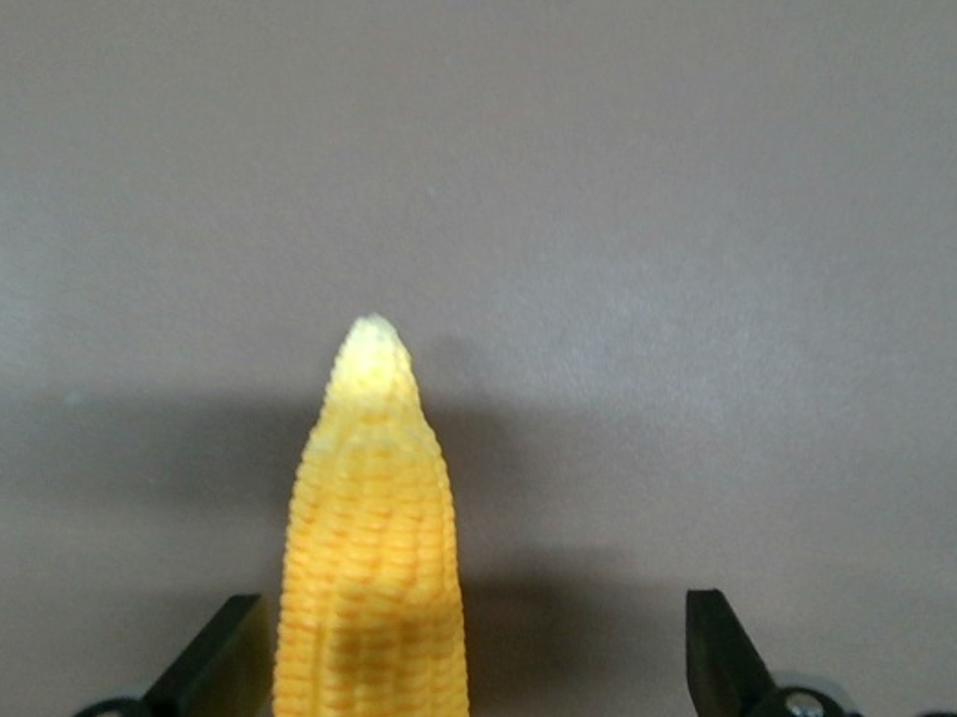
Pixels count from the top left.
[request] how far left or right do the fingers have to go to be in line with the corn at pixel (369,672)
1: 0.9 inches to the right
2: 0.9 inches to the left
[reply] 2
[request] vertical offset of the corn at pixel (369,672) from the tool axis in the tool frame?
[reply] 0.3 inches down
